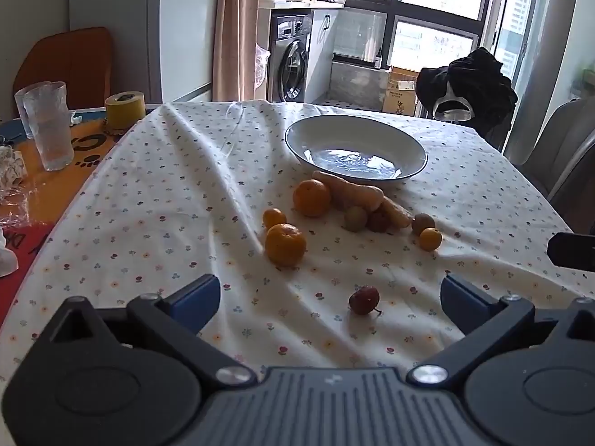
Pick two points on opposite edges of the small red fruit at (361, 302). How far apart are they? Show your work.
Real span ~ 2.9 cm
Edges: (351, 311), (377, 290)
Span in the image = sqrt((377 - 351)**2 + (311 - 290)**2) = 33 px
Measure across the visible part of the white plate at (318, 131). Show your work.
Real span ~ 20.9 cm
Edges: (285, 131), (425, 165)
Span in the image = sqrt((425 - 285)**2 + (165 - 131)**2) = 144 px
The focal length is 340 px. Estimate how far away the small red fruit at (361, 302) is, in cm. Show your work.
Distance from the camera = focal length * real span / span in the image = 340 * 2.9 / 33 = 29.9 cm
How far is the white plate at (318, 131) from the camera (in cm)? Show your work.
Distance from the camera = focal length * real span / span in the image = 340 * 20.9 / 144 = 49.3 cm
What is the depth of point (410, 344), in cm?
25.9
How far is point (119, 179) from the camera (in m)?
0.39
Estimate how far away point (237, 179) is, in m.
0.43
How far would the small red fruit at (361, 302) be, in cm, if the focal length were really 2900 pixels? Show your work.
Distance from the camera = focal length * real span / span in the image = 2900 * 2.9 / 33 = 254.8 cm
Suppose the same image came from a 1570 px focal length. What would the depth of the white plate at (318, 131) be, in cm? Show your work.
Distance from the camera = focal length * real span / span in the image = 1570 * 20.9 / 144 = 227.9 cm
